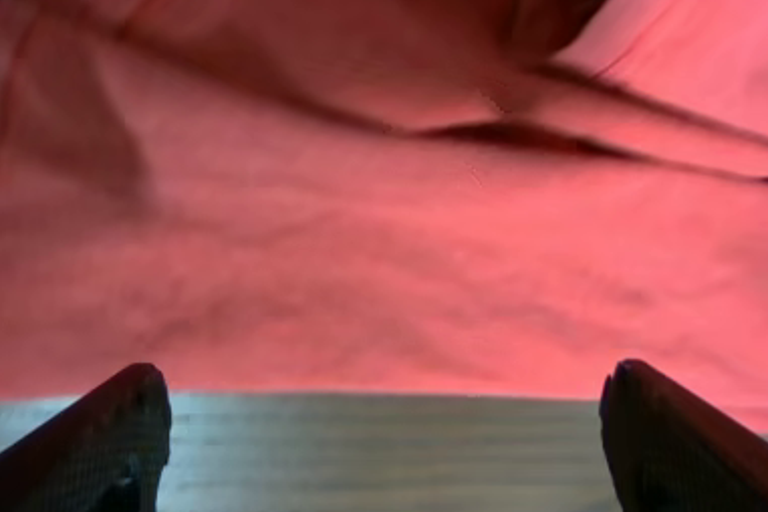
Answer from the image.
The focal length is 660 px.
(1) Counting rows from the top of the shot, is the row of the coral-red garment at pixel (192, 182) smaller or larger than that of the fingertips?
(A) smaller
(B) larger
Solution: (A) smaller
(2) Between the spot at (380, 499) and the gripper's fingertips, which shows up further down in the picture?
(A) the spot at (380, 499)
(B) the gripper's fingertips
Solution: (A) the spot at (380, 499)
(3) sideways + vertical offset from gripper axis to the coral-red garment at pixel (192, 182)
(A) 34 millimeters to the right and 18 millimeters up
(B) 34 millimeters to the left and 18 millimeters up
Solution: (B) 34 millimeters to the left and 18 millimeters up
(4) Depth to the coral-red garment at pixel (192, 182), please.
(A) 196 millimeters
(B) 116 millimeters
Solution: (B) 116 millimeters
